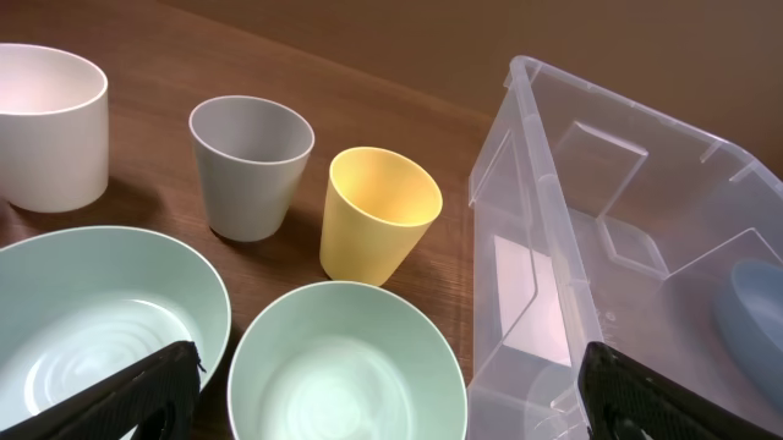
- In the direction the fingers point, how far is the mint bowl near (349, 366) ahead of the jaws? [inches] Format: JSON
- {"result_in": 4.4}
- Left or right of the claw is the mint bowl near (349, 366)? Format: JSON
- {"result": "left"}
